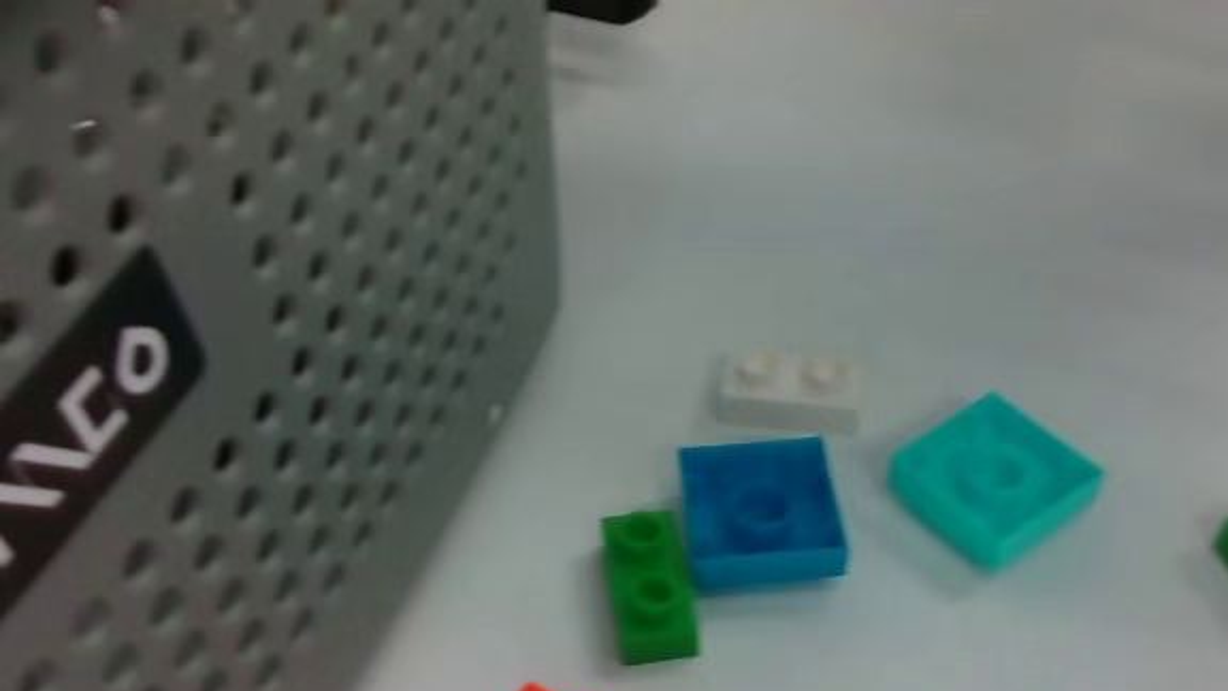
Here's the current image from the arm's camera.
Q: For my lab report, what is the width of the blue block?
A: 32 mm
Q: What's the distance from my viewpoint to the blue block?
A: 271 mm
